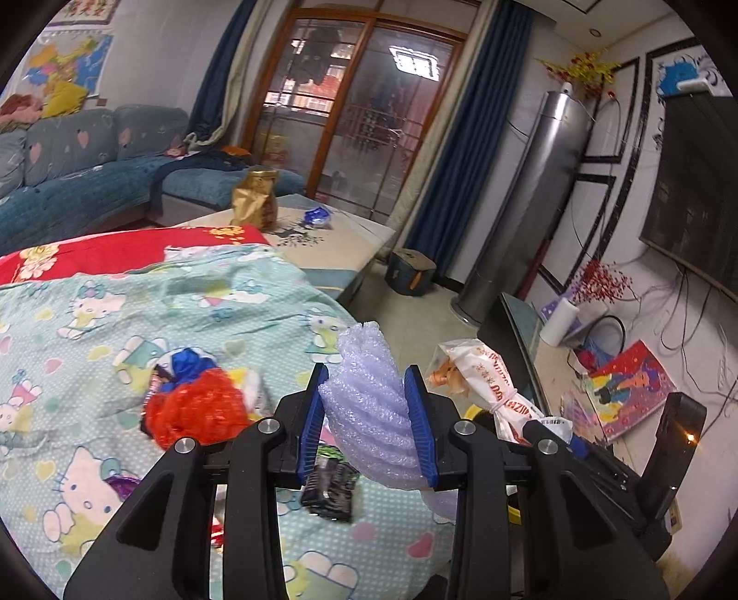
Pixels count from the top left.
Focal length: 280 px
What's the distance to pixel column 561, row 383 from the camera position?
Answer:
~0.76 m
Who is nearer to the camera, pixel column 423, row 150 or pixel column 344, row 195?
Answer:
Pixel column 423, row 150
Looking at this photo, is pixel column 175, row 264 or pixel column 566, row 371 farther from where the picture was taken?
Answer:
Pixel column 566, row 371
Give me the range from the camera to pixel column 428, row 167.
Answer:
~1.82 m
Say the depth of pixel column 467, row 248.
Answer:
~2.11 m
